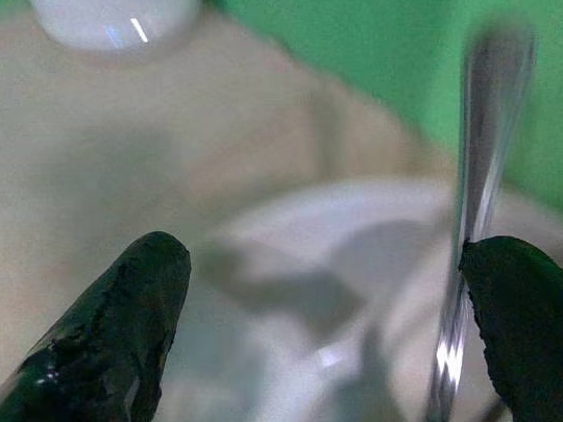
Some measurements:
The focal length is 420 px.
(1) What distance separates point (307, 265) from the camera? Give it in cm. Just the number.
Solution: 16.8
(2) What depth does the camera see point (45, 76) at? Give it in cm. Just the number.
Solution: 25.9
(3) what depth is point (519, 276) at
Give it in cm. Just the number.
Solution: 7.8
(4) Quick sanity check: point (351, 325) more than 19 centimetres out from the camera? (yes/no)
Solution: No.
